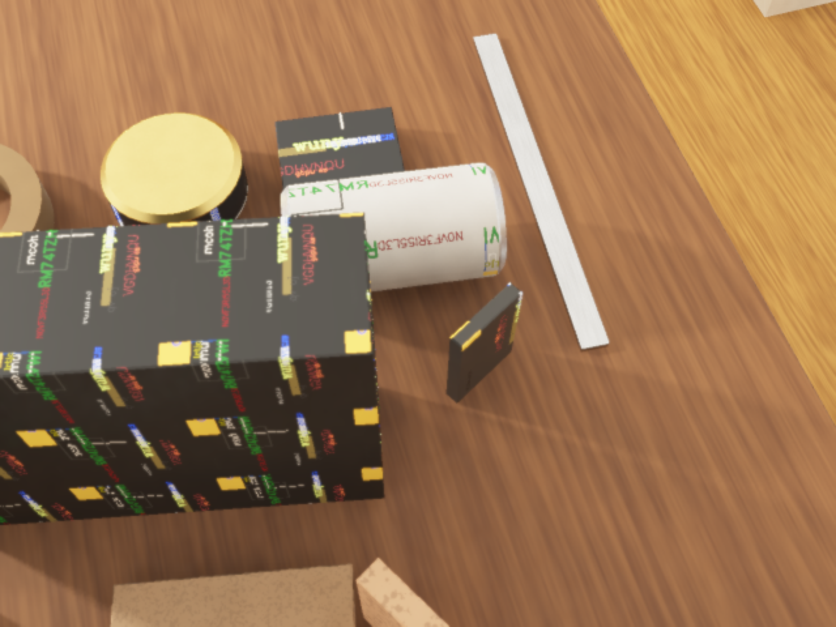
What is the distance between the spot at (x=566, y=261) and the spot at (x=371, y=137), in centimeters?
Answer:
15 cm
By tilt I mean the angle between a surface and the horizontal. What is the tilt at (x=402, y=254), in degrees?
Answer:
58 deg
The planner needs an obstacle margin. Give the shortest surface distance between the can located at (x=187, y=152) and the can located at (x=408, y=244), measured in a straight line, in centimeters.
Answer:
3 cm
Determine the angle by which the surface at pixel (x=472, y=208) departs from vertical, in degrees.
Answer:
68 deg
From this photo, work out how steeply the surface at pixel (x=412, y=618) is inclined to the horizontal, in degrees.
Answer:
0 deg
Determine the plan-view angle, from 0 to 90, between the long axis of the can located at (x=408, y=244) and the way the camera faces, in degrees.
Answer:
81 deg
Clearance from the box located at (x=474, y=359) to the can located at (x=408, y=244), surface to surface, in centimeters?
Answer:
3 cm
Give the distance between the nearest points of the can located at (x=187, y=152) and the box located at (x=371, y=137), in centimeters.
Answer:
2 cm
